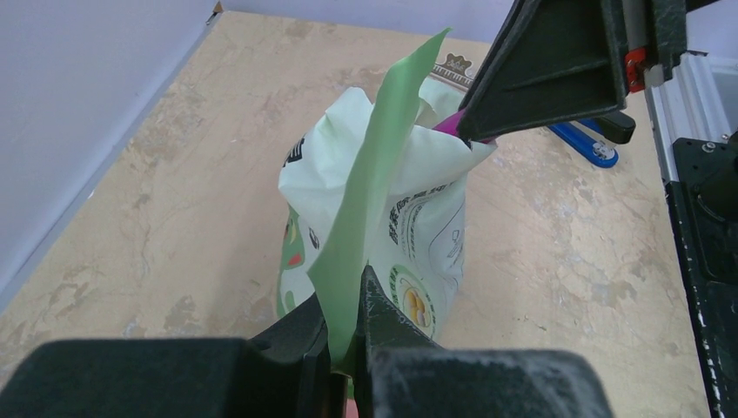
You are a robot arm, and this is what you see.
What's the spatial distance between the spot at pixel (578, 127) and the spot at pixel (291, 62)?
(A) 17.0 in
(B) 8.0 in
A
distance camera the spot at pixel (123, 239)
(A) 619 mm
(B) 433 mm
B
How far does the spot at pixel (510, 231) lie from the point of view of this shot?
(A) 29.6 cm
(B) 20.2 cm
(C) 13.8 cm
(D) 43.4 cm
D
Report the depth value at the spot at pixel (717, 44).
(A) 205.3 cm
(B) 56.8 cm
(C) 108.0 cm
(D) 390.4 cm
B
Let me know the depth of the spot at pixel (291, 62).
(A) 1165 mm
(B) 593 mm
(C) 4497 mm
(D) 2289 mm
B
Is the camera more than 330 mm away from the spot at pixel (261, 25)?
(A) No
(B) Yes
B
